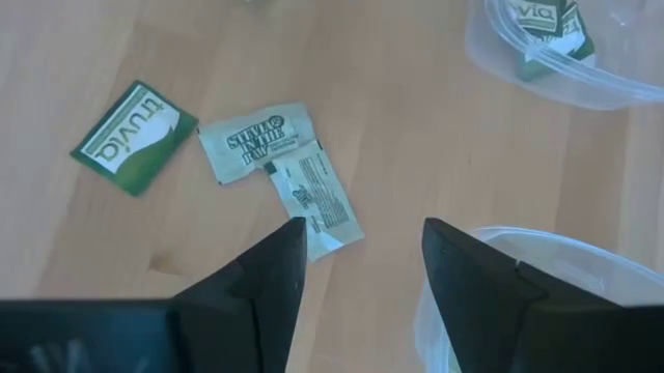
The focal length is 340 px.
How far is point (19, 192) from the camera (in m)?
0.167
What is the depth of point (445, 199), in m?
0.209
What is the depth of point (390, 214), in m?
0.201
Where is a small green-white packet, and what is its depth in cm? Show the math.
Position in the image: (143, 127)
Edge pixels: (104, 175), (165, 99)
Span in the image = sqrt((165 - 104)^2 + (175 - 99)^2) = 97 px
Real span: about 5.1 cm
Distance from the camera = focal length * real span / span in the image = 340 * 5.1 / 97 = 17.9 cm
